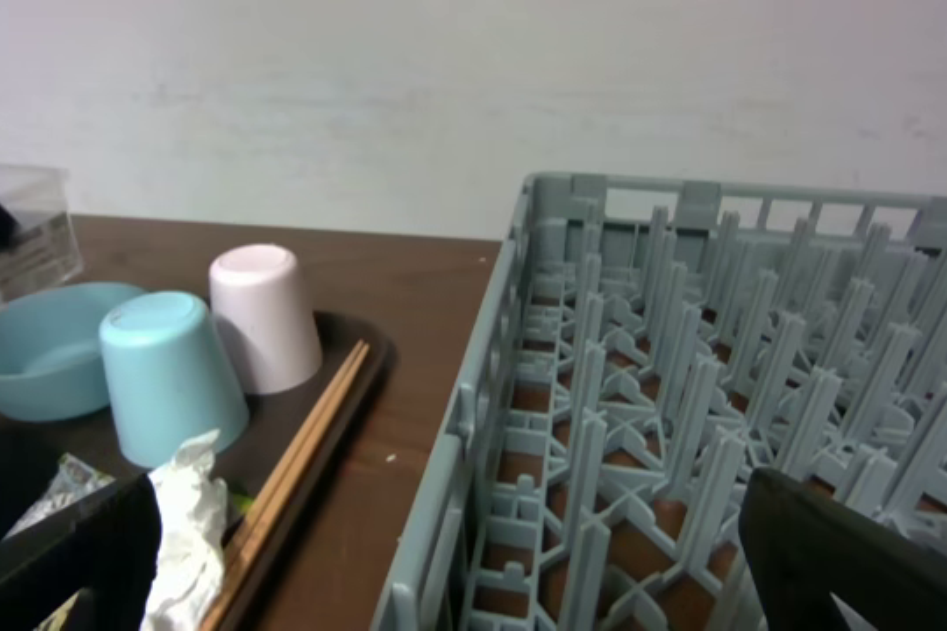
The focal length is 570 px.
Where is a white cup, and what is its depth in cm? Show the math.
Pixel: (260, 297)
Endpoints: (244, 246), (284, 389)
Apparent size = √((284 − 244)² + (389 − 246)²) = 148 px
True size ≈ 10.0 cm
Depth = focal length × true size / apparent size = 570 × 10.0 / 148 = 38.5 cm
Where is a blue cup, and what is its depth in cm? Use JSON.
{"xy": [167, 367], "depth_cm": 30.7}
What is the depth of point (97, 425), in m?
0.36
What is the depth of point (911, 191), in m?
0.53
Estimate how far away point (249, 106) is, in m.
0.59
